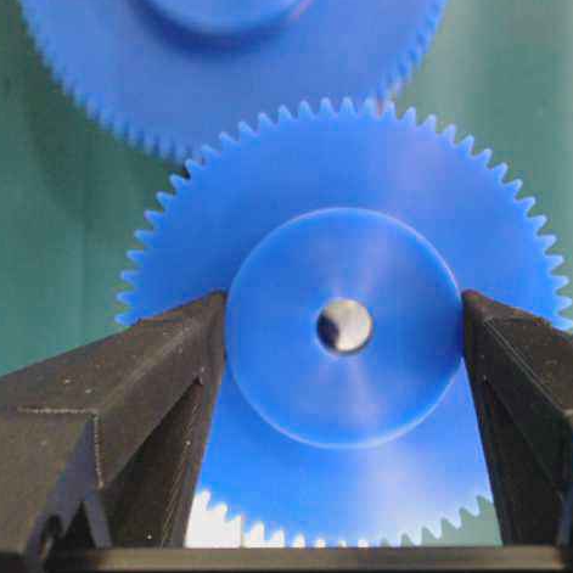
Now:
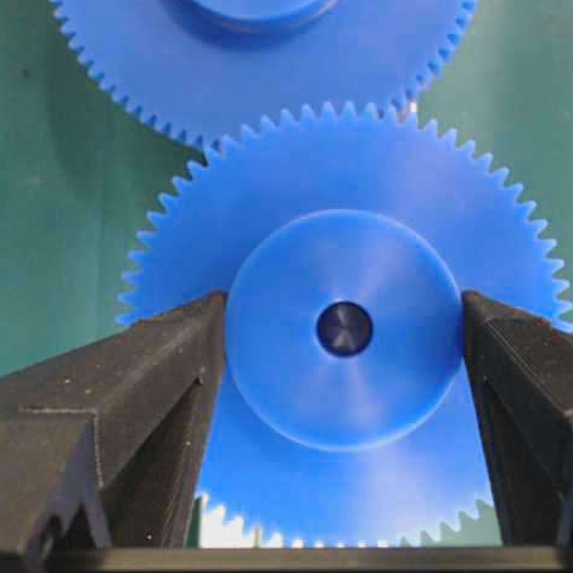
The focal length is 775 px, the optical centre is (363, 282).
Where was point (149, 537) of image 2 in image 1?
on the gripper
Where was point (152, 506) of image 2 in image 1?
on the gripper
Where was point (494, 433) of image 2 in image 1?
on the gripper
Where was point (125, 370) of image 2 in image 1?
on the gripper
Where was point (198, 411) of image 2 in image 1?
on the gripper
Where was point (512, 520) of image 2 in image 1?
on the gripper
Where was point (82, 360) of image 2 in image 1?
on the gripper
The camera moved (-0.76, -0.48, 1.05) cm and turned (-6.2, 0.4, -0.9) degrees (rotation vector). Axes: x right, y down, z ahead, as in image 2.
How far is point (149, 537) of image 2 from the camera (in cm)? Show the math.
Match in image 1: it moves with the camera, so can't triangulate
Depth by eye ≈ 12.2 cm
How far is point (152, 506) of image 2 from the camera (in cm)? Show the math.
Match in image 1: it moves with the camera, so can't triangulate
Depth by eye ≈ 12.6 cm
